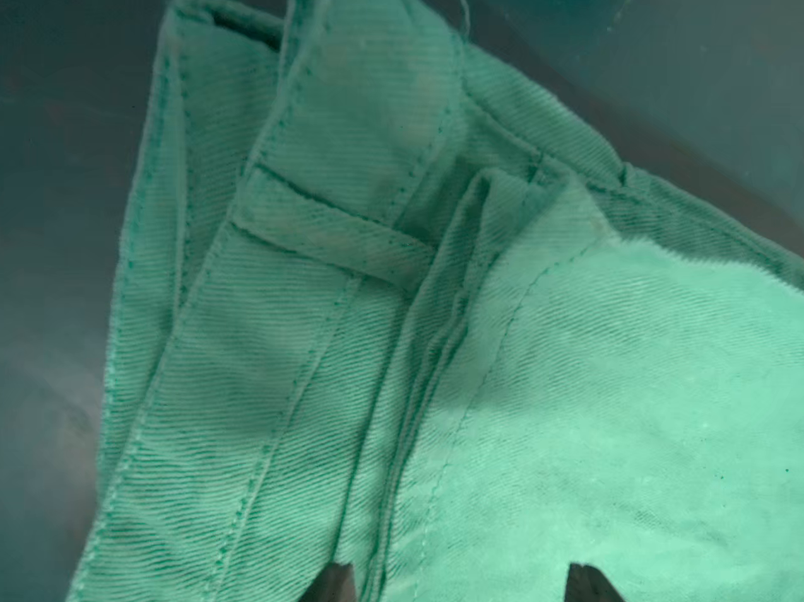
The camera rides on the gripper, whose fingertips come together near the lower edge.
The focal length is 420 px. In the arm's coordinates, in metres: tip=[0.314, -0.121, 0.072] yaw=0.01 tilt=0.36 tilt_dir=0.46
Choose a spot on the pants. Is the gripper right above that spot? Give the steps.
Pants: pixel (648, 411)
Going straight down, the gripper lands at: (420, 481)
Gap right in the picture ≈ 0.081 m
Gap up in the picture ≈ 0.013 m
Picture right, in the arm's axes = (cos(yaw), sin(yaw)) = (cos(0.01), sin(0.01)) = (1.000, 0.010)
Picture up, in the arm's axes = (-sin(yaw), cos(yaw)) = (-0.010, 1.000)
Move = gap right * picture right + gap up * picture up = 0.081 * (1.000, 0.010) + 0.013 * (-0.010, 1.000) = (0.081, 0.014) m
Goal = tip + move = (0.314, -0.121) + (0.081, 0.014) = (0.395, -0.107) m
Length of the move = sqrt(0.081^2 + 0.014^2) = 0.082 m
Lined up (within 0.02 m)? 0.082 >= 0.02, so no
